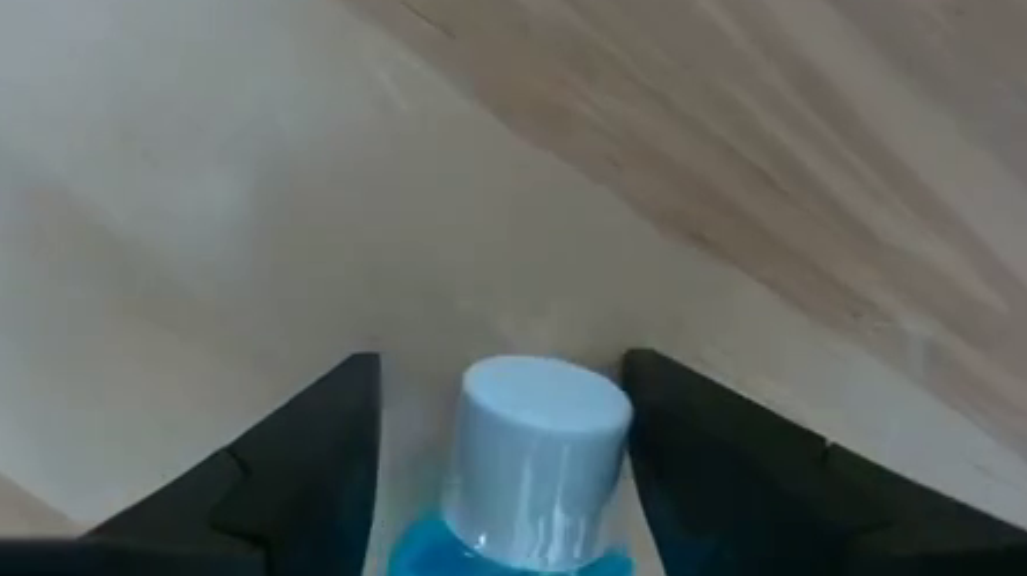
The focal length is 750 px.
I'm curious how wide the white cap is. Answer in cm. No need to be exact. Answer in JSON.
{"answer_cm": 2}

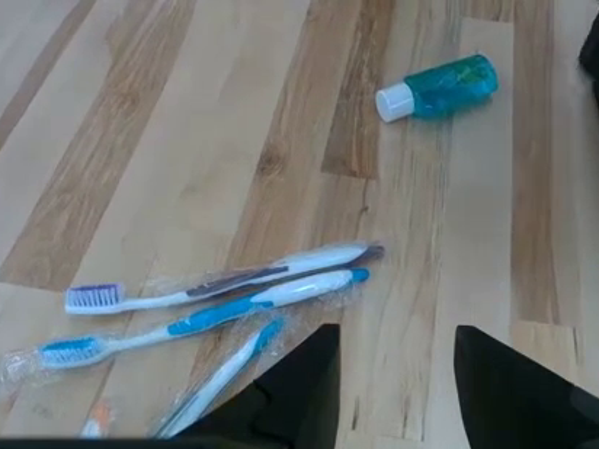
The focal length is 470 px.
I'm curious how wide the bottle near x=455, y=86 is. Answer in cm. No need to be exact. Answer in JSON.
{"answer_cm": 3}

